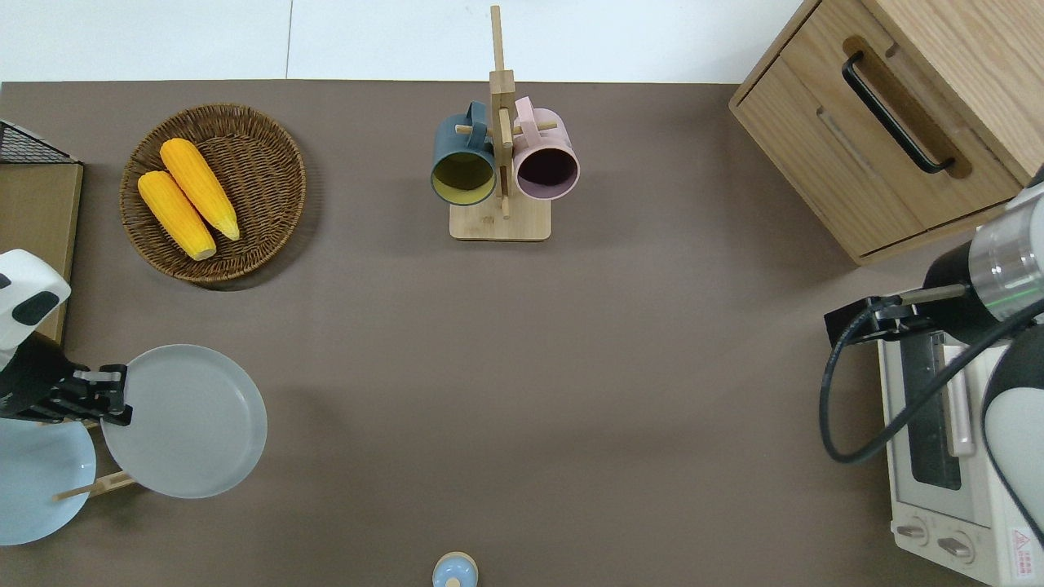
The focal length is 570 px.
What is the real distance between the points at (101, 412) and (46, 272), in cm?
17.7
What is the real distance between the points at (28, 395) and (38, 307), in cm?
8.4
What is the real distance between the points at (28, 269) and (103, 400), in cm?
16.9
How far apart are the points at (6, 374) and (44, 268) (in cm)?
9.0
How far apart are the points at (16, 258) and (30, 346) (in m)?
0.07
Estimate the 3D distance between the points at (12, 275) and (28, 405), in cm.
11.6
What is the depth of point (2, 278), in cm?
45.5
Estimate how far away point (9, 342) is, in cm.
44.6
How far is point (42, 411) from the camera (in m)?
0.54
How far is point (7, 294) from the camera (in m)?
0.45
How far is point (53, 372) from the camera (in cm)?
49.7
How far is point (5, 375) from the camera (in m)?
0.46
